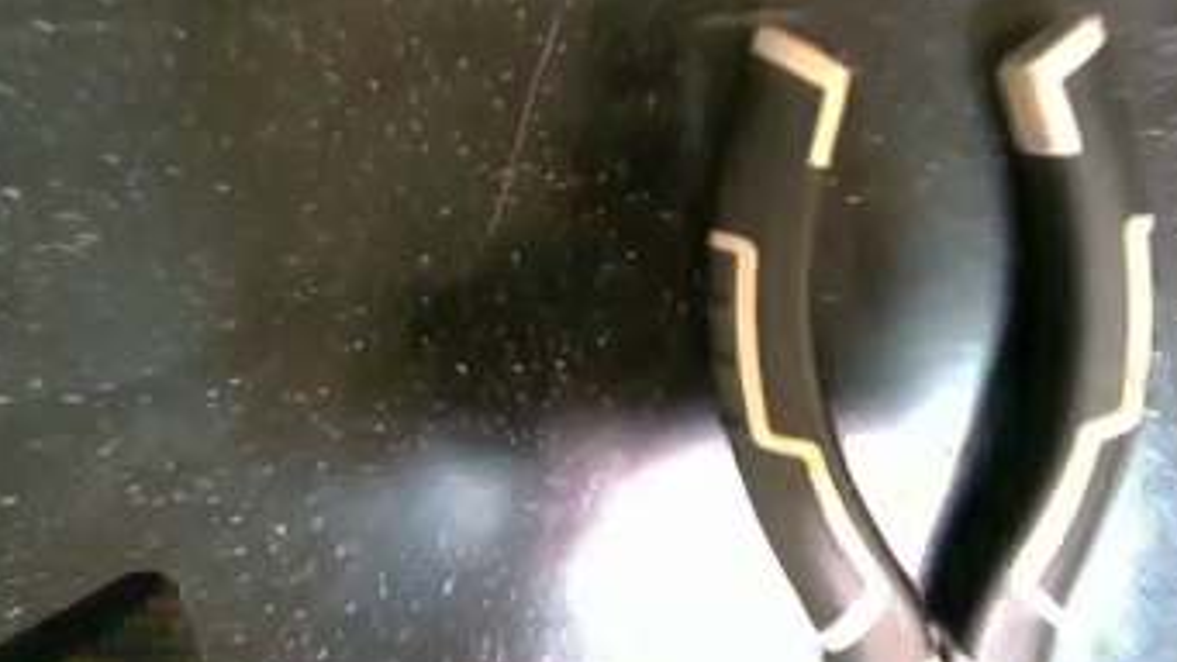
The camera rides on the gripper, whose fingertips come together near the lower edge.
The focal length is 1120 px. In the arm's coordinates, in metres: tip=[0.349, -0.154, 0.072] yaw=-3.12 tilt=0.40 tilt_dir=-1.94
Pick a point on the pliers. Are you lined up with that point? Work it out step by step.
Pliers: pixel (774, 367)
Where the gripper would land: (670, 442)
Error right in the image ≈ 0.012 m
Error up in the image ≈ 0.014 m
Image right, in the arm's axes = (cos(yaw), sin(yaw)) = (cos(-3.12), sin(-3.12)) = (-1.000, -0.022)
Image up, in the arm's axes = (-sin(yaw), cos(yaw)) = (0.022, -1.000)
Move = error right · image right + error up · image up = 0.012 · (-1.000, -0.022) + 0.014 · (0.022, -1.000) = (-0.012, -0.014) m
Goal = tip + move = (0.349, -0.154) + (-0.012, -0.014) = (0.337, -0.168) m
Distance to move = √((-0.012)² + (-0.014)²) = 0.018 m
Lined up (within 0.02 m)? 0.018 < 0.02, so yes
